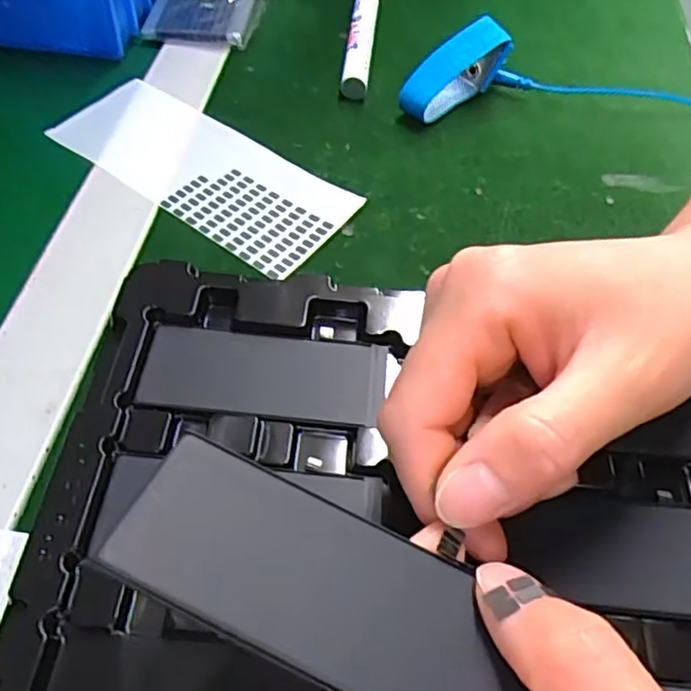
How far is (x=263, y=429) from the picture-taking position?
23.7 cm

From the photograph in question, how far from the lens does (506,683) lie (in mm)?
135

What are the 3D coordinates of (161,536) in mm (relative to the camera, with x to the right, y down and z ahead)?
(-38, 40, 137)

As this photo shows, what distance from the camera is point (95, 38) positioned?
1.204ft

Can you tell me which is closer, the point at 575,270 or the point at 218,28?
the point at 575,270

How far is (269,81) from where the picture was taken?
0.374 metres

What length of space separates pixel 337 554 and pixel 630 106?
1.141 ft

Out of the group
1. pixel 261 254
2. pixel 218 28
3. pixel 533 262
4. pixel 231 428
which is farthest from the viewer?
pixel 218 28

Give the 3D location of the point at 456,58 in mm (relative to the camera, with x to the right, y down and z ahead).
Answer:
(60, -154, 348)

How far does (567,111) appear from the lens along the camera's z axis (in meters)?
0.379

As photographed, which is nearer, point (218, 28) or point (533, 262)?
point (533, 262)

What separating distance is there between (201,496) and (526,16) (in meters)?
0.425

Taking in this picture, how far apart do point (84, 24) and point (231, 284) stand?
7.80 inches

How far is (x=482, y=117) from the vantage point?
37.1cm

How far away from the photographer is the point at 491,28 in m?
0.354

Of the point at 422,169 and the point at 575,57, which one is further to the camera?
the point at 575,57

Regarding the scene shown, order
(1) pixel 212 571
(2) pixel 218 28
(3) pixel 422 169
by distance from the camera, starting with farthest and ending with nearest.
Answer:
1. (2) pixel 218 28
2. (3) pixel 422 169
3. (1) pixel 212 571

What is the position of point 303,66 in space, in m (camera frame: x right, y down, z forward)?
(-0.025, -0.165, 0.385)

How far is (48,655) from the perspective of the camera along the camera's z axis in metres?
0.192

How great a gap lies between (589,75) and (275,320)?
293 millimetres

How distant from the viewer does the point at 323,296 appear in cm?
27.2

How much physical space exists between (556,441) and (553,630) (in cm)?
4.1
